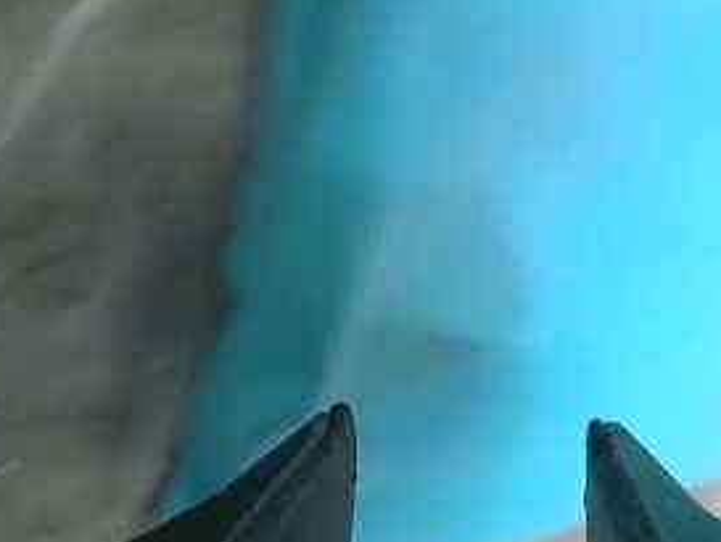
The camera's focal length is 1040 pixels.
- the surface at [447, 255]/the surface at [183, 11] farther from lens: The surface at [447, 255]
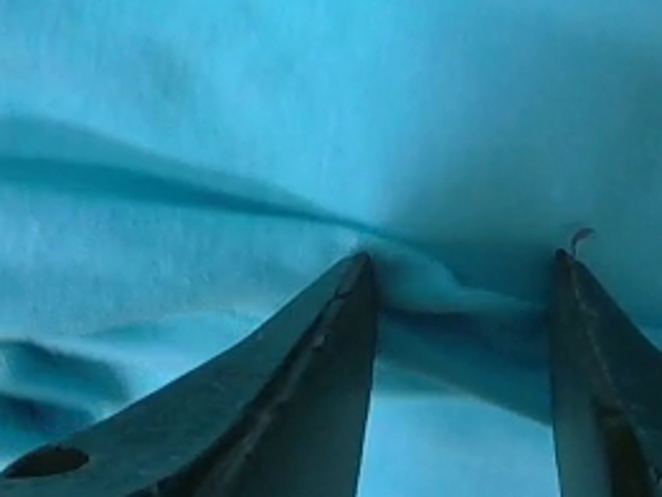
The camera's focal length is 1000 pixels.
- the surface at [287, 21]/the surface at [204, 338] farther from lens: The surface at [204, 338]
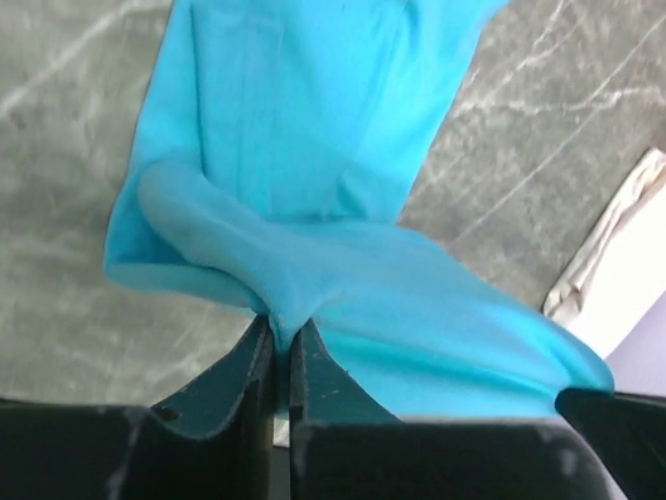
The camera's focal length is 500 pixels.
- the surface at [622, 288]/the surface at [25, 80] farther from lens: The surface at [622, 288]
